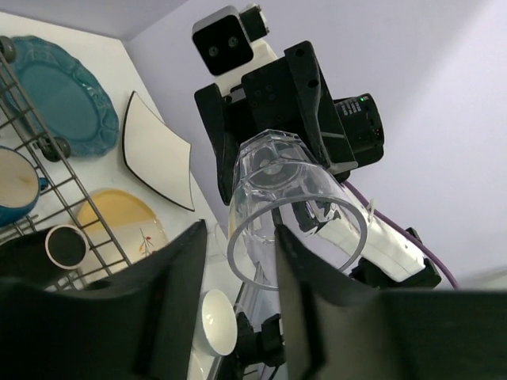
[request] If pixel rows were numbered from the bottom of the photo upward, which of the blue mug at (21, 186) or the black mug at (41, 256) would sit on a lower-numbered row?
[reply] The black mug
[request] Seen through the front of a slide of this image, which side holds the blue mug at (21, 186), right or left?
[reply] Left
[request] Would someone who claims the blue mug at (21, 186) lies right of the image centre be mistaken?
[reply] Yes
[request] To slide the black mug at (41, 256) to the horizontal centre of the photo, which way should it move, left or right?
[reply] Right
